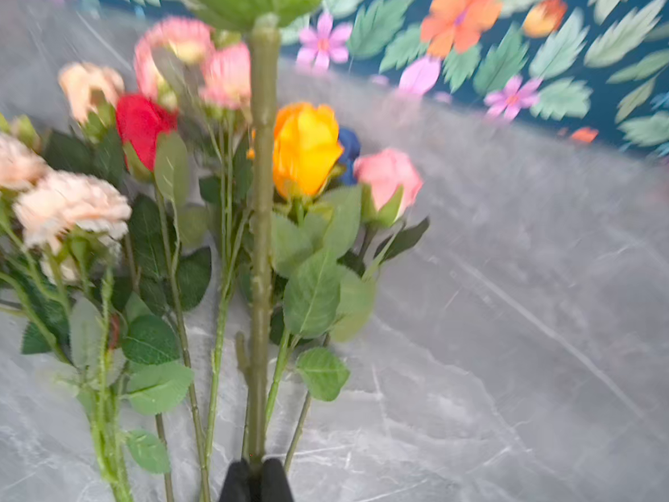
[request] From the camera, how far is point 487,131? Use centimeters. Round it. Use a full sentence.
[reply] Point 487,131 appears at a camera distance of 49 centimeters.
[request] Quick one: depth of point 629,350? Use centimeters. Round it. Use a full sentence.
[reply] Point 629,350 lies at roughly 44 centimeters from the camera.
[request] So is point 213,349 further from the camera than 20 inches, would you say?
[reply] No.
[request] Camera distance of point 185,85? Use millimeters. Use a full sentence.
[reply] The distance from the camera to point 185,85 is 290 millimeters.
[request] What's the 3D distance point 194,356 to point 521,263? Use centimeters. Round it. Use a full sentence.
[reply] The real-world distance between point 194,356 and point 521,263 is approximately 34 centimeters.
